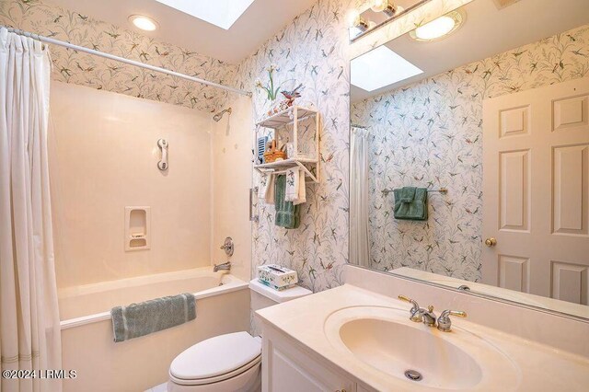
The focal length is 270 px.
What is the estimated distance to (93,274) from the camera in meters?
2.21

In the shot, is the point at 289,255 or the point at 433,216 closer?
the point at 433,216

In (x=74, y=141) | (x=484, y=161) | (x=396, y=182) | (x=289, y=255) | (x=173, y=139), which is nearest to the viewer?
(x=484, y=161)

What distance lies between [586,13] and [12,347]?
261 centimetres

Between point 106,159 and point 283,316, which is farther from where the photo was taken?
point 106,159

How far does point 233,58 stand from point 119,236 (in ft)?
6.04

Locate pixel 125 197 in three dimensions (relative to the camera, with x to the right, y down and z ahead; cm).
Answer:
(-151, 1, 238)

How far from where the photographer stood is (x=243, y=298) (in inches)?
85.4

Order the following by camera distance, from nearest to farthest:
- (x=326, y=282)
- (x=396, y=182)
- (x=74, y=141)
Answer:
(x=396, y=182) < (x=326, y=282) < (x=74, y=141)

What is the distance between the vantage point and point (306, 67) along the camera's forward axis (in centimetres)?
168

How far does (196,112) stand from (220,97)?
0.31m

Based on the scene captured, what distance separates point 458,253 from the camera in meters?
1.04

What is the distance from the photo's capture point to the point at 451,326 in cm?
93

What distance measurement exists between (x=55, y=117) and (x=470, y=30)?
273 centimetres

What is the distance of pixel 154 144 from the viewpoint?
252 centimetres

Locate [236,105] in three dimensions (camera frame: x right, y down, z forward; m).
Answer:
(-0.54, -0.83, 2.44)

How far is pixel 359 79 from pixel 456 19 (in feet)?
1.52

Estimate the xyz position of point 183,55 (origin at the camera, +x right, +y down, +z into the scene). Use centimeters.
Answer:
(-91, -115, 218)

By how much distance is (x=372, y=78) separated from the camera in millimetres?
1339

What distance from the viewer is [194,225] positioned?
2.76 meters

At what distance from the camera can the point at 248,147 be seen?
227cm

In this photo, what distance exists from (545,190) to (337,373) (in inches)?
33.3

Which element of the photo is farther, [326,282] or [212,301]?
[212,301]
